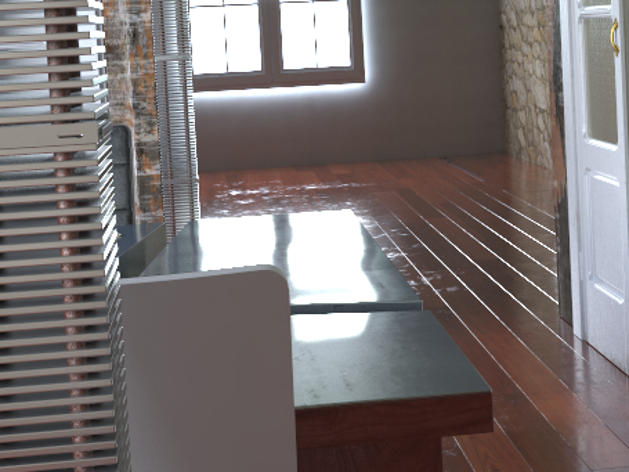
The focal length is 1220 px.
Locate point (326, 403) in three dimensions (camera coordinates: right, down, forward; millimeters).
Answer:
(17, 218, 1646)

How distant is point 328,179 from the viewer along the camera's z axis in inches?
374

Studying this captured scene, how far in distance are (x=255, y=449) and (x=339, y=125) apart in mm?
9362

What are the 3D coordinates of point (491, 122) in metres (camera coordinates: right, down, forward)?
(1.56, -0.99, 10.69)

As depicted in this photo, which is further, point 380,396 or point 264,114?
point 264,114

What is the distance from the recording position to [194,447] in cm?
128

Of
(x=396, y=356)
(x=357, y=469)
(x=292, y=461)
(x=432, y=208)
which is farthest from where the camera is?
(x=432, y=208)

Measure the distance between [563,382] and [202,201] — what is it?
16.5 ft

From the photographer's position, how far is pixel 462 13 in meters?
10.5

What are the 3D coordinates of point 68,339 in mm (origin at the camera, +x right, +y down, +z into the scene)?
(-163, 68, 837)

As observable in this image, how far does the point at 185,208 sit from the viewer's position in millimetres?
3957

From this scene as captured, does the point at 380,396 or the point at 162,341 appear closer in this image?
the point at 162,341

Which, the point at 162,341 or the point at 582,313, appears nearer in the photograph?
the point at 162,341

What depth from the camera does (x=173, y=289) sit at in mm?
1211

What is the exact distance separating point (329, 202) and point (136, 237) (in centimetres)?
517

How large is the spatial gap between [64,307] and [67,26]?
204 mm

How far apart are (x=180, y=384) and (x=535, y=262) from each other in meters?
4.73

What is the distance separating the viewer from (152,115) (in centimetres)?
394

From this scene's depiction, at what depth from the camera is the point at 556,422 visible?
3551 mm

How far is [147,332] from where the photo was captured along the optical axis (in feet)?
4.02

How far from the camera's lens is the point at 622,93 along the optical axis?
12.3ft

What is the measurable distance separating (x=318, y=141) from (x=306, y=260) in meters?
7.99

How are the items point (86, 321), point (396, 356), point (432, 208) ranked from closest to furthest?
point (86, 321) → point (396, 356) → point (432, 208)
